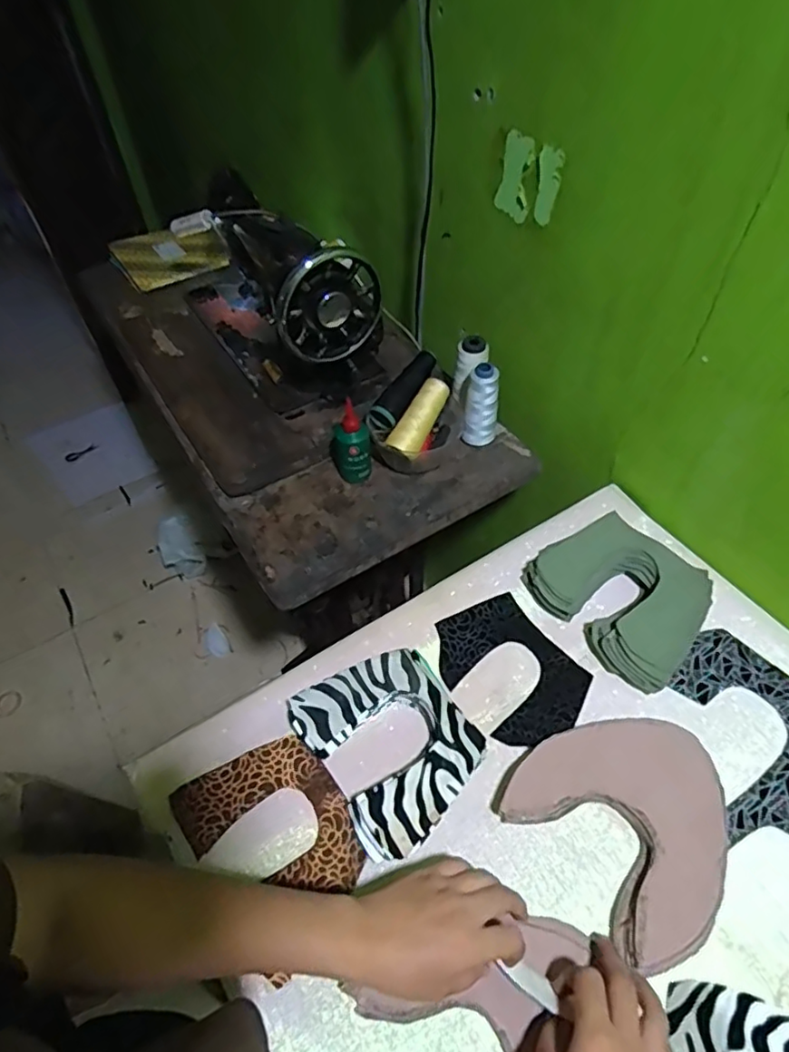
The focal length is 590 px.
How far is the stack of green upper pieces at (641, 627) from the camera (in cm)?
61.9
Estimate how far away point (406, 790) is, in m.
0.52
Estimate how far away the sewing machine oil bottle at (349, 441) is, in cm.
73.7
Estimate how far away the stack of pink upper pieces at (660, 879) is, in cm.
50.2
